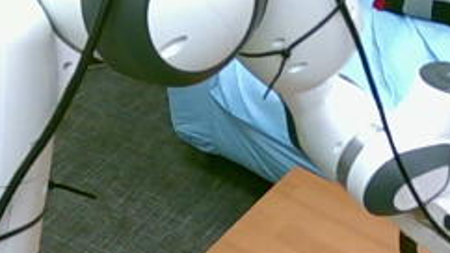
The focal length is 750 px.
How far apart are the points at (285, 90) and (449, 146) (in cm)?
24.8
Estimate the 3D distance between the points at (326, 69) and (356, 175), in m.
0.217
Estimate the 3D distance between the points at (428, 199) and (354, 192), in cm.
7.9
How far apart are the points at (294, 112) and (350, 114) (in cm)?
6.1
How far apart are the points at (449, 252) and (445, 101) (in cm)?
22.6
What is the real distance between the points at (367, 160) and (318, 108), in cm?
8.3
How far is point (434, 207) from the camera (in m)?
0.855
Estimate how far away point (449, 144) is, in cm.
77.2
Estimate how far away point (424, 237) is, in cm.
93.9
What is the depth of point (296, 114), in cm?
78.3
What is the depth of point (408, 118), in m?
0.763
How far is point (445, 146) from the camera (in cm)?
76.9
